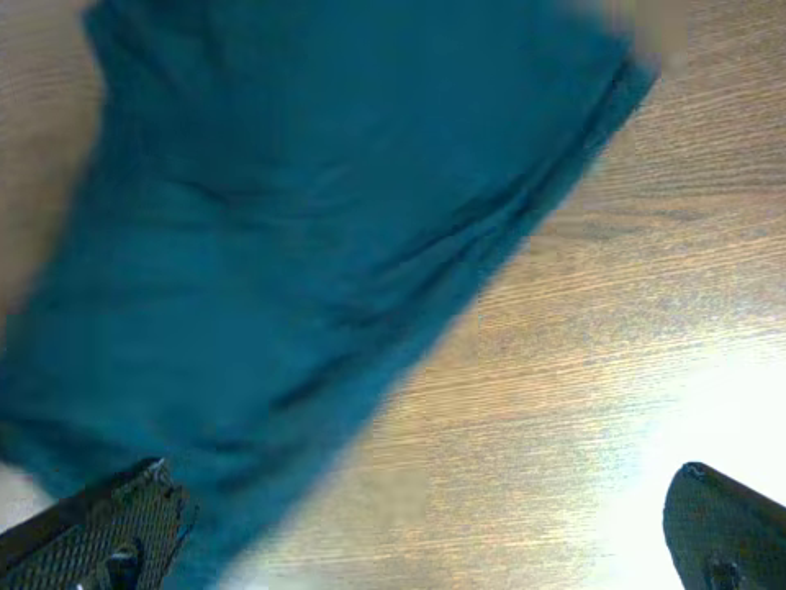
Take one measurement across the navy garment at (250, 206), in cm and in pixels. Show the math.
Physical size ≈ 30.4 cm
Endpoints: (107, 81), (421, 356)
Size in pixels = √((421 − 107)² + (356 − 81)²) = 417 px
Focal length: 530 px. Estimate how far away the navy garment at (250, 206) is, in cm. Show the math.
Distance = focal length × physical size ÷ size in pixels = 530 × 30.4 ÷ 417 = 38.6 cm
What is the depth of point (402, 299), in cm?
35.1
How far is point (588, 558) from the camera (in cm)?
33.5
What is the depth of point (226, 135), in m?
0.367
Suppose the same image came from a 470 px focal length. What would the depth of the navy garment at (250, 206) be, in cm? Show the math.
Distance = focal length × physical size ÷ size in pixels = 470 × 30.4 ÷ 417 = 34.3 cm
